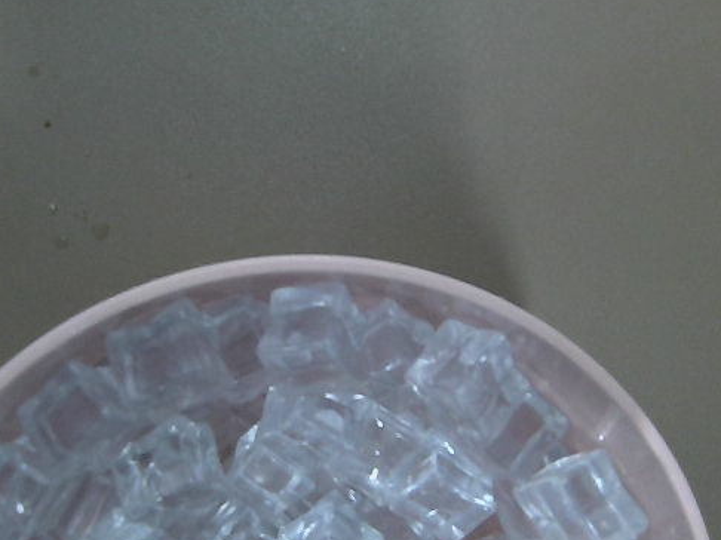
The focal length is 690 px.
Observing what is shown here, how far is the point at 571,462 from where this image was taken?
0.182 metres

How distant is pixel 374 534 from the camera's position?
0.200 meters

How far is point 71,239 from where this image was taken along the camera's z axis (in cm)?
23.2

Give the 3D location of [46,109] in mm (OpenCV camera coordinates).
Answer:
(-106, -54, 228)

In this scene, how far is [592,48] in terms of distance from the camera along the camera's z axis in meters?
0.249

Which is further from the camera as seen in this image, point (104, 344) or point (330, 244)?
point (330, 244)

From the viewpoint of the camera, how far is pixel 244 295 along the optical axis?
15.9 cm

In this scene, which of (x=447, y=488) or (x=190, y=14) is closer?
(x=447, y=488)

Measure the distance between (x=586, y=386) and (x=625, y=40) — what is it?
145 mm

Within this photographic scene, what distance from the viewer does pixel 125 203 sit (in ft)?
0.765

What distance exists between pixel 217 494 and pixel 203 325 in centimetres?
5.6

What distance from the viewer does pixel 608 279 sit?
0.841 feet

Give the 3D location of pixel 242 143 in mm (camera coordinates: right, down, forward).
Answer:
(-41, -44, 236)

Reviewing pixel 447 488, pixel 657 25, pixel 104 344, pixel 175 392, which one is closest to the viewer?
pixel 104 344

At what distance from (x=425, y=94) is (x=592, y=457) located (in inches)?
5.21

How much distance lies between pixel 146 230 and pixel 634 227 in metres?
0.175

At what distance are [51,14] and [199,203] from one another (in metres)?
0.079

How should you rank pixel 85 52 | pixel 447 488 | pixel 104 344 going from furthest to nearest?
pixel 85 52 > pixel 447 488 > pixel 104 344

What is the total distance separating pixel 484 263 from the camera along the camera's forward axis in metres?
0.253

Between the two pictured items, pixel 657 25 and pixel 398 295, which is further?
pixel 657 25

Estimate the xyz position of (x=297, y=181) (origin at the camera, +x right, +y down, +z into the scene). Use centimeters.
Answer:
(-2.2, -3.1, 24.0)

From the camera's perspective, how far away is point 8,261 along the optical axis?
230 millimetres
